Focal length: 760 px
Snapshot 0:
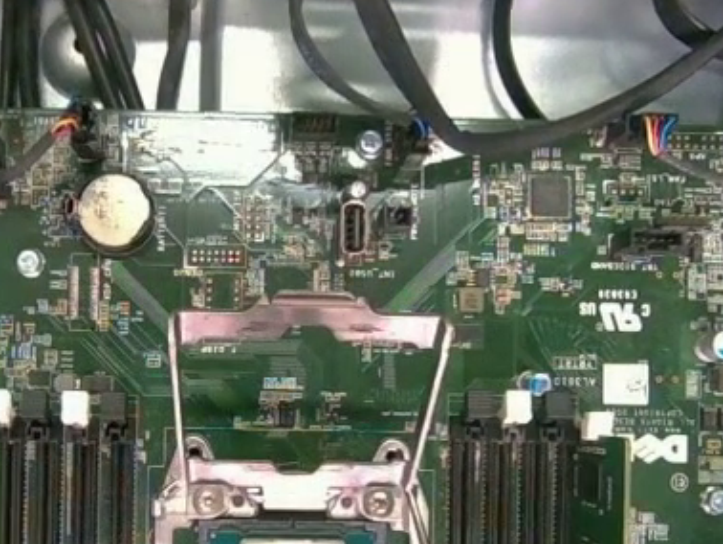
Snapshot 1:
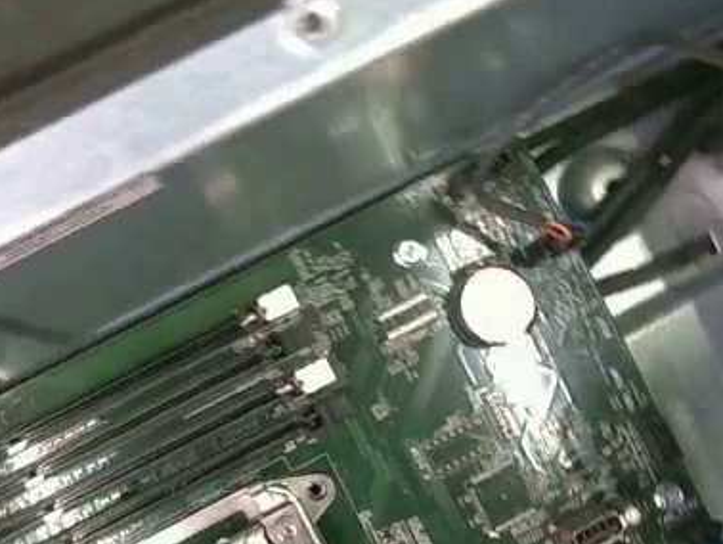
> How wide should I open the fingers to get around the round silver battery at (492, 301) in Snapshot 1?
0.024 m
